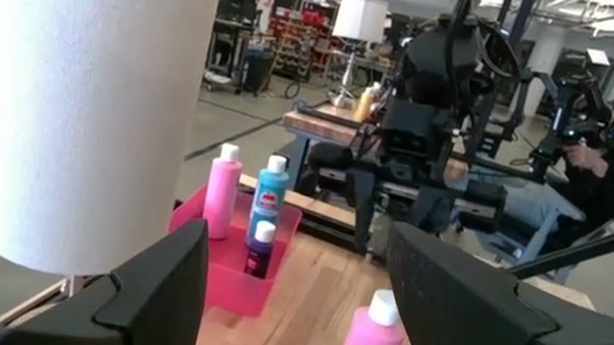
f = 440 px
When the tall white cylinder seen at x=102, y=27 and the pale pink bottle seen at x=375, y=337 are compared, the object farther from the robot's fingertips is the pale pink bottle.
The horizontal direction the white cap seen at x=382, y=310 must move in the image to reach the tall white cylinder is left.
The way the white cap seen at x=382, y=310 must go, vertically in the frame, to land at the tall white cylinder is up.
